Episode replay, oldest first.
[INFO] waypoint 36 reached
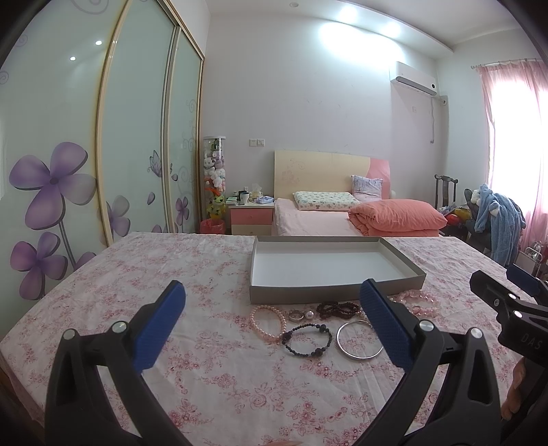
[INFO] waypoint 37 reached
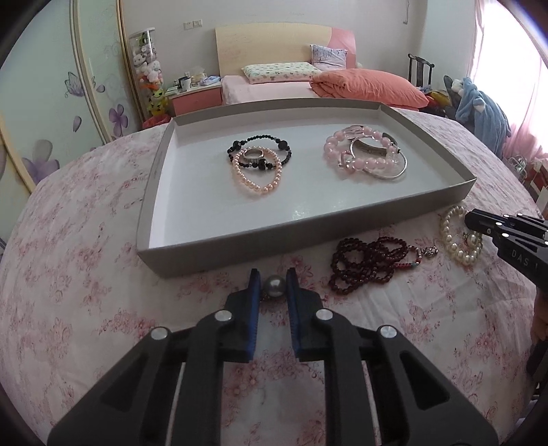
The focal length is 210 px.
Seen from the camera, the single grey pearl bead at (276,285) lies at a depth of 12.1cm.
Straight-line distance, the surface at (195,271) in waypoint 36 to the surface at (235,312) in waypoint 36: 14.7cm.
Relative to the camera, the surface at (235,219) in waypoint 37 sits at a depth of 15.9cm.
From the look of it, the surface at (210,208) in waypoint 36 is 223.9cm from the camera.
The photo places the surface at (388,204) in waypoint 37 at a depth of 12.4cm.
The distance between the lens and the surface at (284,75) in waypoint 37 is 140.5cm.
